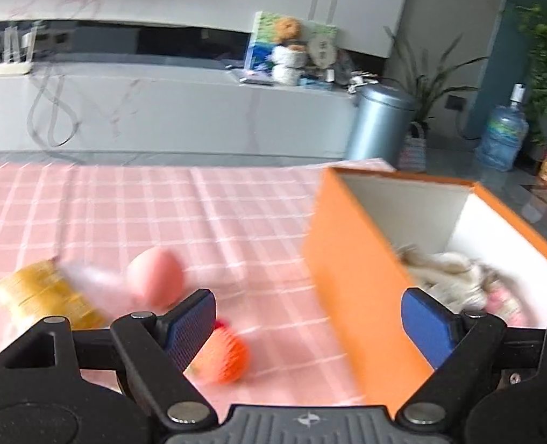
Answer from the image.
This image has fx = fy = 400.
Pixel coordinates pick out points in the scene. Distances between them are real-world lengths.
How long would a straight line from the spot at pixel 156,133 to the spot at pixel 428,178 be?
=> About 128.4 cm apart.
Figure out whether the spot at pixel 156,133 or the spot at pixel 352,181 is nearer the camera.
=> The spot at pixel 352,181, I think.
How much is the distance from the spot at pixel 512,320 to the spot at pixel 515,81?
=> I'd say 261.0 cm.
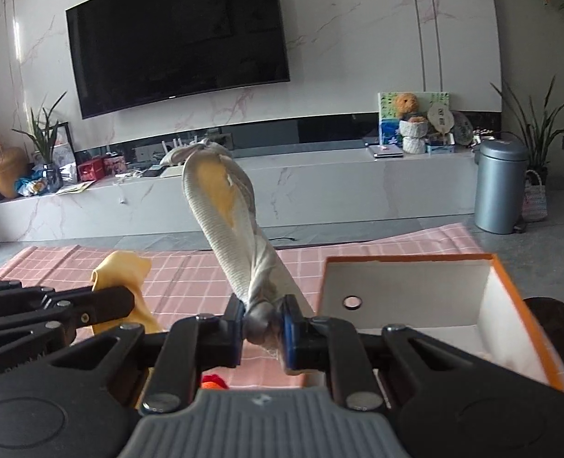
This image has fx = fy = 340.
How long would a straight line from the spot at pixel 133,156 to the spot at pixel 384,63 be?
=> About 149.7 cm apart.
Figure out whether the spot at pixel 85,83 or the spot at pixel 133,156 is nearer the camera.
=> The spot at pixel 85,83, I think.
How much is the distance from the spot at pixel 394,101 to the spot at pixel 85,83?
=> I'd say 169.5 cm.
